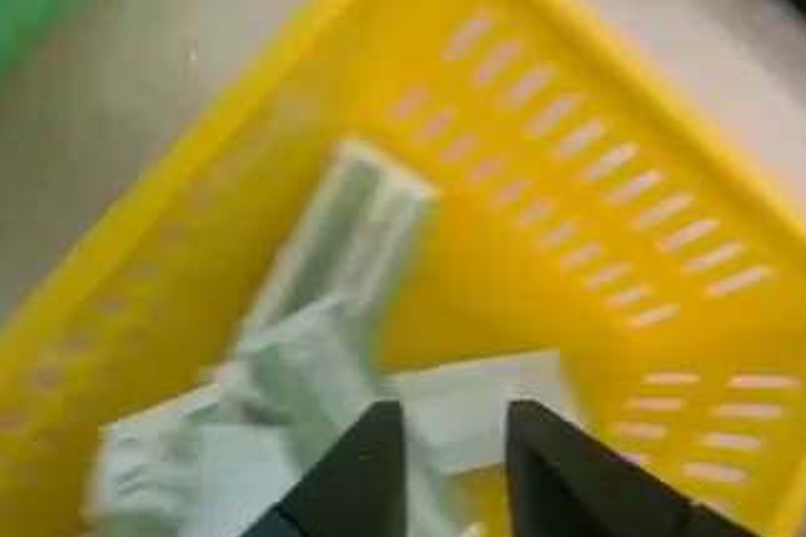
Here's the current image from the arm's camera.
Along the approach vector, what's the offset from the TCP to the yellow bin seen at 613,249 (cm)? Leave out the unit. 6.9
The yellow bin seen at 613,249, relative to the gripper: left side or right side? right
